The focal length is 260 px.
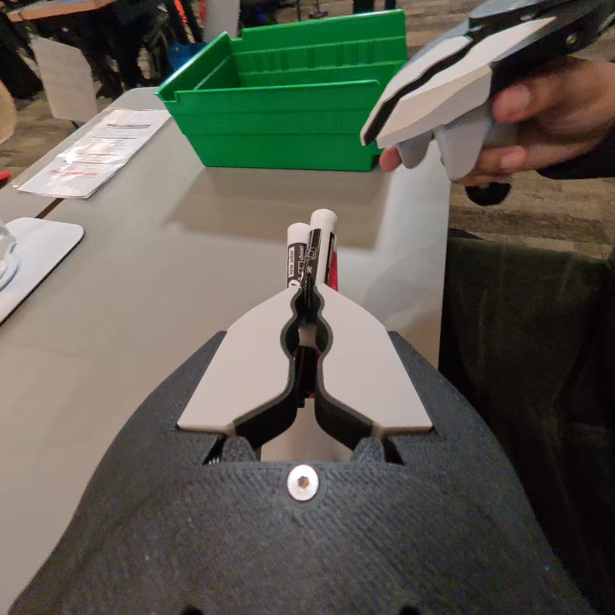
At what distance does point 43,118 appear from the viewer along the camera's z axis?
2.701 metres

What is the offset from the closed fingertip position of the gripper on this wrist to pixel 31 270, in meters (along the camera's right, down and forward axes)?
(-0.360, -0.039, 0.194)

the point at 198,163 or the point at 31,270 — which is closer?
the point at 31,270

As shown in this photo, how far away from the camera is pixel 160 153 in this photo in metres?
0.457

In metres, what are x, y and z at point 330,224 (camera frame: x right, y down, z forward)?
(0.015, -0.054, 0.168)

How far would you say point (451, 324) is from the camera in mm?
286

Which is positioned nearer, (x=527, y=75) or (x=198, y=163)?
(x=527, y=75)

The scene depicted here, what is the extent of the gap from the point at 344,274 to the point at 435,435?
215mm

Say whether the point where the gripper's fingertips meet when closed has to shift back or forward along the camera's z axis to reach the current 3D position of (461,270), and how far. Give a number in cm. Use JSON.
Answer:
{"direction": "forward", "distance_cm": 17.1}

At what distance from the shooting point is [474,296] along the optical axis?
0.293m

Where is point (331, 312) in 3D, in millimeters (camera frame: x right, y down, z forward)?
(10, 2, 105)

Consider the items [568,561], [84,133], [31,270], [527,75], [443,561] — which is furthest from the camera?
[84,133]

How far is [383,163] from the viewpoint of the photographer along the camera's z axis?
197 mm

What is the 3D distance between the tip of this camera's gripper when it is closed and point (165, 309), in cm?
20.3

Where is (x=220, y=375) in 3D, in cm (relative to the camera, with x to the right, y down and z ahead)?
(-2.6, 2.0, 7.7)

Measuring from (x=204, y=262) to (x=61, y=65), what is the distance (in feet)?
8.877

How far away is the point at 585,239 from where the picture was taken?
1051 millimetres

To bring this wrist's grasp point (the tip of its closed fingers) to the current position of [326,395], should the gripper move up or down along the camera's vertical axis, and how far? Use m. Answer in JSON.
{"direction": "down", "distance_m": 0.034}

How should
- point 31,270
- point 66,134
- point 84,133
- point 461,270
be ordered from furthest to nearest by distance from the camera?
point 66,134 → point 84,133 → point 31,270 → point 461,270

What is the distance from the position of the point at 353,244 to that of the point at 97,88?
4016 millimetres

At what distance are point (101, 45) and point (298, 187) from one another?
2767 mm

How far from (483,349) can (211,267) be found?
11.97 inches

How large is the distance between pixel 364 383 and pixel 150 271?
0.321 m

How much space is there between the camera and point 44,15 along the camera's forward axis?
154.4cm

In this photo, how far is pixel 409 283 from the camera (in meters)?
0.250

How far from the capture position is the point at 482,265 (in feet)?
1.016

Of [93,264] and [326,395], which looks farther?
[93,264]
